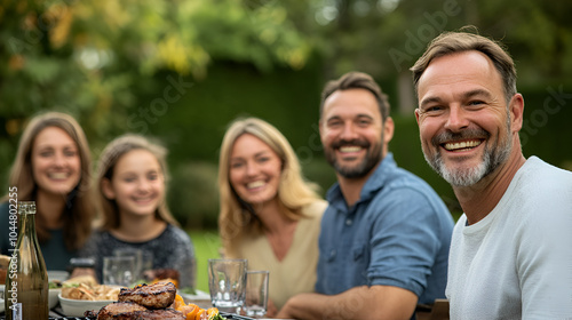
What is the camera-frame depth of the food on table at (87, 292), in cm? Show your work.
Edges: (61, 290), (118, 294)
Actual size across the line of sight ≈ 22.7 cm
Size in pixels = √((118 − 61)² + (294 − 290)²) = 57 px
Focal length ≈ 650 px
Distance from the camera = focal length × actual size / size in pixels = 650 × 22.7 / 57 = 258.9 cm
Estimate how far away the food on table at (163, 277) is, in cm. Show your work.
Edges: (143, 273), (179, 278)
Actual size across the line of sight ≈ 18.4 cm
Size in pixels = √((179 − 143)² + (278 − 273)²) = 36 px
Distance from the camera = focal length × actual size / size in pixels = 650 × 18.4 / 36 = 332.2 cm
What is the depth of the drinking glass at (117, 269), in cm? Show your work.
Edges: (102, 271), (135, 271)
Actual size across the line of sight ≈ 16.6 cm
Size in pixels = 135 − 102 = 33 px
Distance from the camera = focal length × actual size / size in pixels = 650 × 16.6 / 33 = 327.0 cm
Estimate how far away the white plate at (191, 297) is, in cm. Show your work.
Edges: (177, 294), (209, 294)
Actual size across the line of sight ≈ 15.5 cm
Size in pixels = 209 − 177 = 32 px
Distance from the camera = focal length × actual size / size in pixels = 650 × 15.5 / 32 = 314.8 cm
